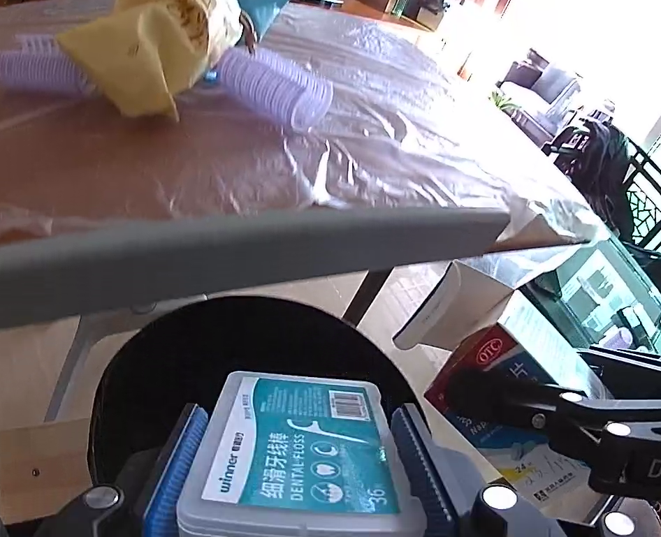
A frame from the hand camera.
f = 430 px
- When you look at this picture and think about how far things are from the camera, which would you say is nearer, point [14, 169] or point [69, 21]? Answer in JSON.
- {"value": "point [14, 169]"}
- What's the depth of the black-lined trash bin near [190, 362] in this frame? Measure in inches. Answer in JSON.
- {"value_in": 11.6}
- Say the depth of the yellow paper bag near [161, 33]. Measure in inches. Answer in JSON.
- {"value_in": 7.1}
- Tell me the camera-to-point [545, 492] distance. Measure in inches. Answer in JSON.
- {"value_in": 5.6}
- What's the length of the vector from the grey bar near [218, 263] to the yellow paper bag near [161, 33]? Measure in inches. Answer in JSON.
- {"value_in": 5.1}
